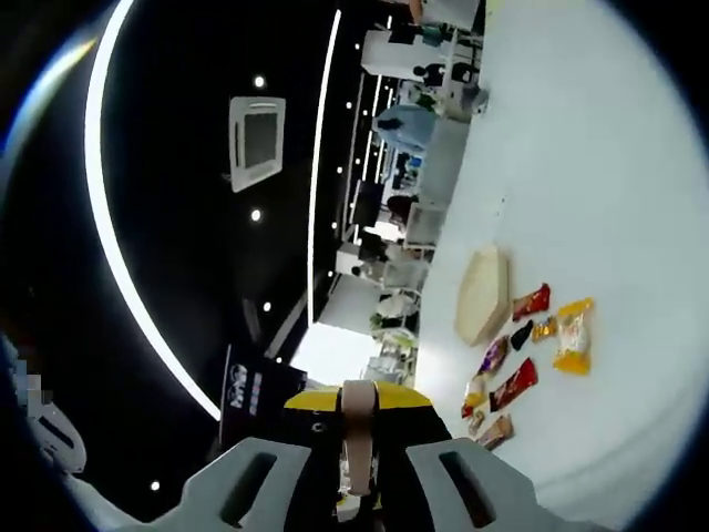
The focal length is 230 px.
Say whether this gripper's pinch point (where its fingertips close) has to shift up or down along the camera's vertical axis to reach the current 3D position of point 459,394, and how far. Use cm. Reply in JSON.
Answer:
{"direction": "down", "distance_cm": 19.5}

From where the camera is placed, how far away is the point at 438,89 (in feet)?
6.94

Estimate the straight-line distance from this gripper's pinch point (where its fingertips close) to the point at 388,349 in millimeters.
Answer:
4659

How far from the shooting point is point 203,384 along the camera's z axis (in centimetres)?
249.3

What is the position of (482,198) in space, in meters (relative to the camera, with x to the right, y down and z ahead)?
(0.342, -0.210, 0.562)

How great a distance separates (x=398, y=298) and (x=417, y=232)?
5.542ft

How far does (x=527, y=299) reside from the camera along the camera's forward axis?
260mm

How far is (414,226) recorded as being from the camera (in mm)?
1964

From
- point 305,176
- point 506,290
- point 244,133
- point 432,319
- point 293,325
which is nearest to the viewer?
point 506,290

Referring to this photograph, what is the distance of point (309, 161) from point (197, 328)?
318.0cm

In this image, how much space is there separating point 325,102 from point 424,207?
3.04 meters

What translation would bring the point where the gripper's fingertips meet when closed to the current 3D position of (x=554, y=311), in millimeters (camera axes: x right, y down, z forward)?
(224, -10, 79)

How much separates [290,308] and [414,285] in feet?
10.31

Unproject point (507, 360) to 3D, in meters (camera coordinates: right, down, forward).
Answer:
(0.224, 0.130, 0.284)

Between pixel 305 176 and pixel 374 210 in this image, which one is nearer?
pixel 374 210

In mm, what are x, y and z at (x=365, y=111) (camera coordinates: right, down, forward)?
(163, -4415, 5226)

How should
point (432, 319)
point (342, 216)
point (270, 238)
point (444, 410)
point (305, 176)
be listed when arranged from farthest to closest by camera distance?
point (342, 216), point (305, 176), point (270, 238), point (432, 319), point (444, 410)

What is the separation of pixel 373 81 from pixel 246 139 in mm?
5143

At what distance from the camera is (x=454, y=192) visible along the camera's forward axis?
37.43 inches

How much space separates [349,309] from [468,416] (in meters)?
5.83

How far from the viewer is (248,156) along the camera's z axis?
76.01 inches

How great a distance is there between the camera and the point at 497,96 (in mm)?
443

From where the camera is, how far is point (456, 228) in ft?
2.66

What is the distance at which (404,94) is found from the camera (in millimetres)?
4920

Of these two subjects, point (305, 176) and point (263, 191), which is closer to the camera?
point (263, 191)

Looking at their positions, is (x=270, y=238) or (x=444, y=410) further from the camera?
(x=270, y=238)

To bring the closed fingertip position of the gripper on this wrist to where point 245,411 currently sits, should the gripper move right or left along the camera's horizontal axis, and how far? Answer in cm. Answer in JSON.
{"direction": "left", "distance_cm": 50.1}
